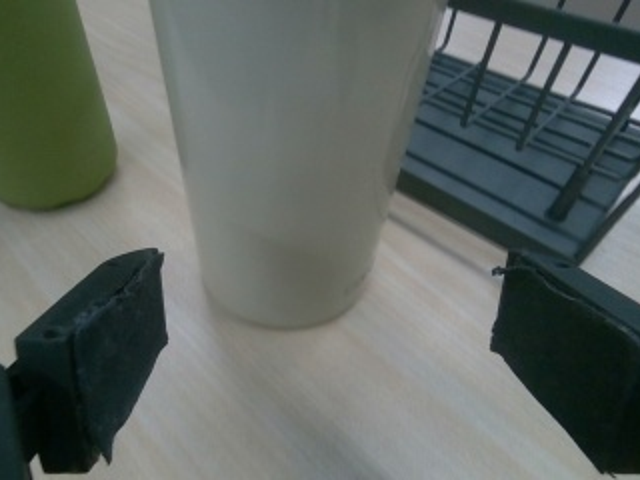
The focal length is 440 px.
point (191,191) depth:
5.6 in
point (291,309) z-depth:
6.5 in
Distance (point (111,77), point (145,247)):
7.2 in
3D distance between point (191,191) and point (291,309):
2.3 in
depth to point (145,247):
7.9 in
